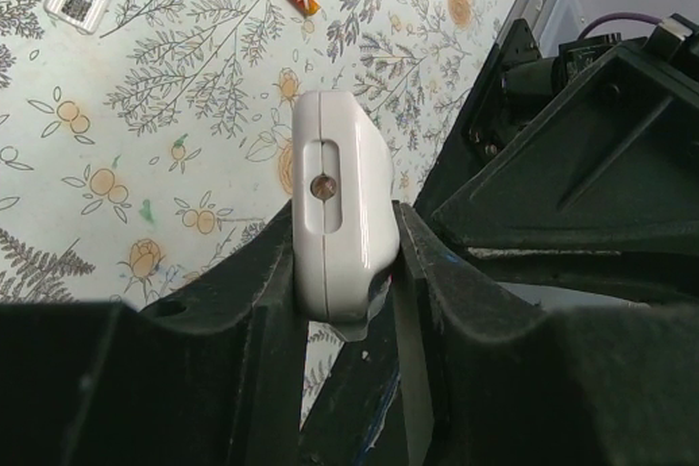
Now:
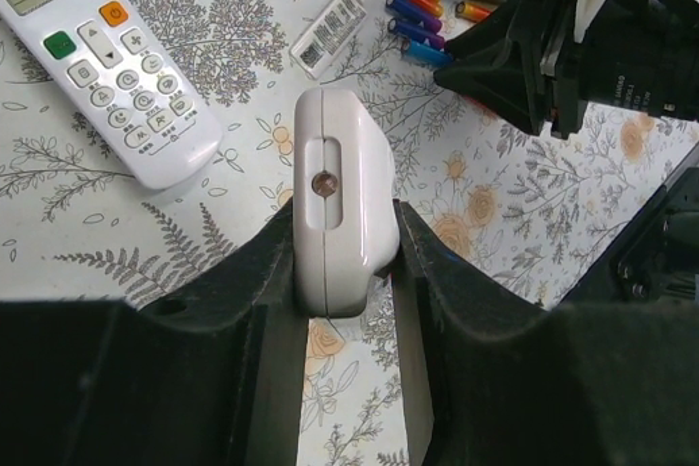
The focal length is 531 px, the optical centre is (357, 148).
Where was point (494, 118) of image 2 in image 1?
[317, 22]
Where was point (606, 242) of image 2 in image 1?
[454, 114]
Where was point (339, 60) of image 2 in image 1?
[115, 2]
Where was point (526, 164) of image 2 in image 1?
[362, 61]
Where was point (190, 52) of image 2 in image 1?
out of view
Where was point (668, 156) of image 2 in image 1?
[495, 14]
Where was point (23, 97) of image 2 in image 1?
out of view
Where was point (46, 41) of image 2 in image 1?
out of view
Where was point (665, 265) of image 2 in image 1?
[510, 118]
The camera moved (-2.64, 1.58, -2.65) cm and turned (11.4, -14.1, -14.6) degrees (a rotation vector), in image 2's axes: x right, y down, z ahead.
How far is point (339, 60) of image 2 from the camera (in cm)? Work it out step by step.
Match in image 1: (115, 2)
Lens distortion: small
Corrected for the turn = (115, 2) rotated by (-11.4, 14.1, 14.6) degrees = (291, 82)
Disparity in x = 291 − 339 = -48 px
Pixels from centre = 291 − 357 = -66 px
Depth = (focal length × move right − pixels from centre × move ahead) ÷ disparity = (531 × (-2.64) − (-66) × (-2.65)) ÷ (-48) = (-1401.84 − 174.9) ÷ (-48) = -1576.74 ÷ (-48) = 32.8 cm
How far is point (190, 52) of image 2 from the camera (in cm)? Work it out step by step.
Match in image 1: out of view, so can't triangulate
Estimated depth ≈ 27.1 cm
